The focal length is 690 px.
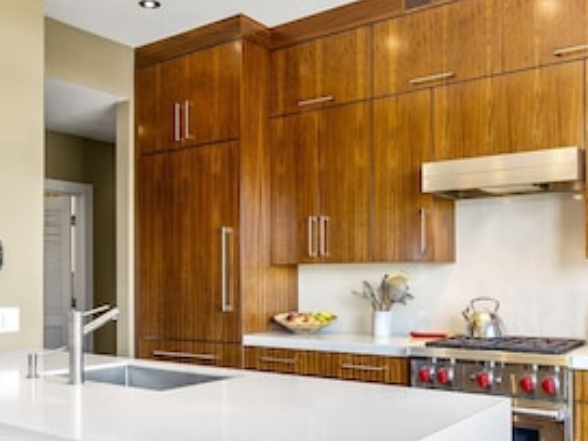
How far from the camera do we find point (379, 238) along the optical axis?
3.90 meters

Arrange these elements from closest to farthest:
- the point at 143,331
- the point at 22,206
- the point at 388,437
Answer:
the point at 388,437, the point at 22,206, the point at 143,331

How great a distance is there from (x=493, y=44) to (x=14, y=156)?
2.37 metres

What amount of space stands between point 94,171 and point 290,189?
8.42 ft

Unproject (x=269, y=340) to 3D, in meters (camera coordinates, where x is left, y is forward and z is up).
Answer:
(0.15, 3.86, -0.69)

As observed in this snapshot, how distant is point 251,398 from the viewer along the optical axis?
5.66 ft

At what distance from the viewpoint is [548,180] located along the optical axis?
328 cm

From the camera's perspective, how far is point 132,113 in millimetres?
4629

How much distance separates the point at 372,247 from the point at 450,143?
707 mm

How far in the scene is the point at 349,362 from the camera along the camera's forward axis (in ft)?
11.6

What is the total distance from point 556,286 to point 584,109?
0.89 meters

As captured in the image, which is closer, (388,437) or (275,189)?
(388,437)

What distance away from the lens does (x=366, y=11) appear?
3962 millimetres

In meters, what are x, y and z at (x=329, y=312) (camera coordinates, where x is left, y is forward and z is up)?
(-0.22, 4.35, -0.59)

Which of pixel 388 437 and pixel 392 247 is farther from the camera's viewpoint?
pixel 392 247

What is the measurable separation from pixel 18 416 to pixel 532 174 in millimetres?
2574

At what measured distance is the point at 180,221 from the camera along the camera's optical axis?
4291 mm

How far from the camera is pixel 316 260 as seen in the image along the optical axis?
415 centimetres

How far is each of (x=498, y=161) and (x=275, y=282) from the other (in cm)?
154

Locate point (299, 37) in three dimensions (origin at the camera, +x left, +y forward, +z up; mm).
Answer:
(-23, 4237, 1082)

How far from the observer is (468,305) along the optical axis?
3.83 metres

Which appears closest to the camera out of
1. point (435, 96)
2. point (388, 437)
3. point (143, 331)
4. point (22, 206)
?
point (388, 437)

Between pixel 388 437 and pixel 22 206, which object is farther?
pixel 22 206
